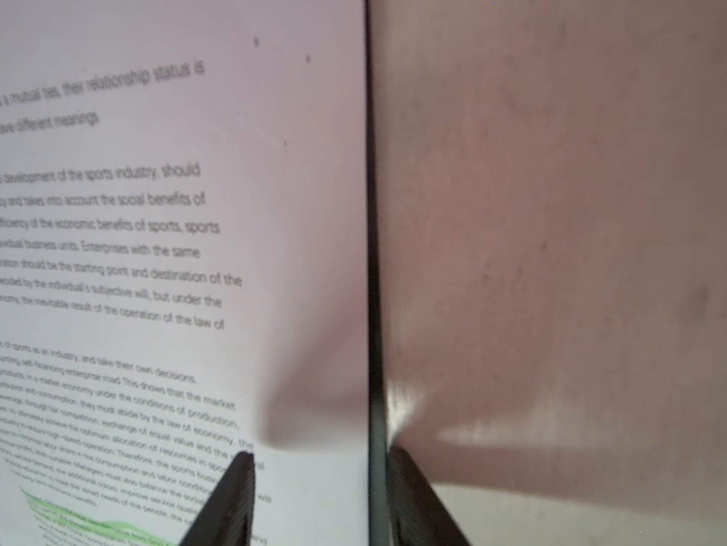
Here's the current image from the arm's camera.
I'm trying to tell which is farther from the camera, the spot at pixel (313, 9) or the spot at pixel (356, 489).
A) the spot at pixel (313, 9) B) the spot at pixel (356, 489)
B) the spot at pixel (356, 489)
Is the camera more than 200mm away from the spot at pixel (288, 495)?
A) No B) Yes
A) No
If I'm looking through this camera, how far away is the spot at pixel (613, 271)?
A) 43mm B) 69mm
B) 69mm
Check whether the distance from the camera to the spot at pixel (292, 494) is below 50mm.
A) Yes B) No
B) No
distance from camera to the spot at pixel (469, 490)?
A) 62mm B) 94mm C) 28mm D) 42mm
B) 94mm
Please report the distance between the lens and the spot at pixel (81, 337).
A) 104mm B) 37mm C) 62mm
A) 104mm
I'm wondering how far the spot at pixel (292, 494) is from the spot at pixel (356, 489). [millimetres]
23mm.
